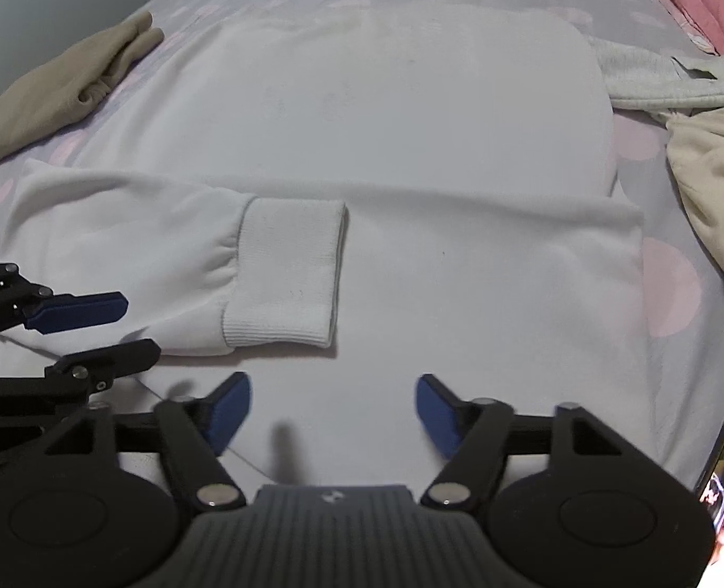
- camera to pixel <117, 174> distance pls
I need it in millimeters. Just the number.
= 286
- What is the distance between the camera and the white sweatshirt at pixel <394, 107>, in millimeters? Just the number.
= 317
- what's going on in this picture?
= a white long-sleeved garment is partly folded on a grey cover with pink dots, with robot grippers in front of it and other clothes around the edges.
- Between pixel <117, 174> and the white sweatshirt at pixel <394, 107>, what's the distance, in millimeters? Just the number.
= 256
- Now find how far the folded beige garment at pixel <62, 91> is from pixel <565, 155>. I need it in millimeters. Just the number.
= 700
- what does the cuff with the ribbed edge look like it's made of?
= soft knit fabric
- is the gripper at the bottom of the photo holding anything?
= no, its jaws are open and empty
